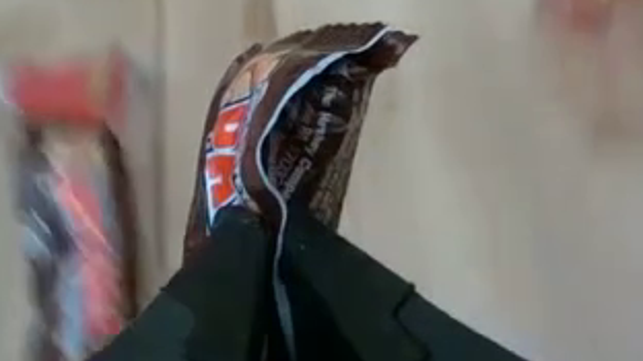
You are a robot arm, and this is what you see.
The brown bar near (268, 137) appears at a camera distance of 10.9 cm.
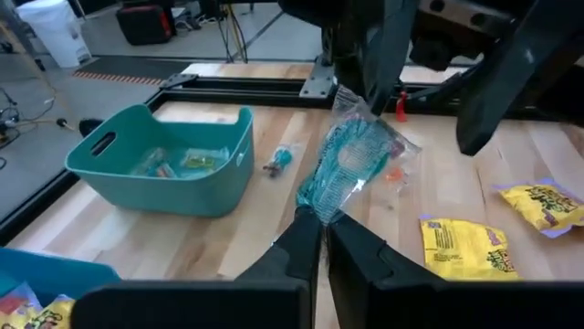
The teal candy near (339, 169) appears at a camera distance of 10.5 cm.
